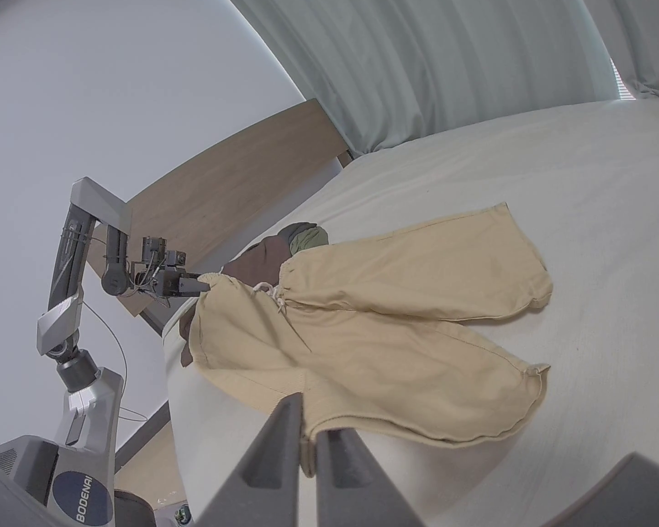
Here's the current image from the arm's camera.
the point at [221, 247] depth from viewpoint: 1.017 m
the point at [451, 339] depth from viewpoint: 0.232 m
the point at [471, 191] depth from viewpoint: 0.451 m
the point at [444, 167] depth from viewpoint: 0.633 m
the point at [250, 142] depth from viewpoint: 1.086 m
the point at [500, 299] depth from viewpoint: 0.215 m
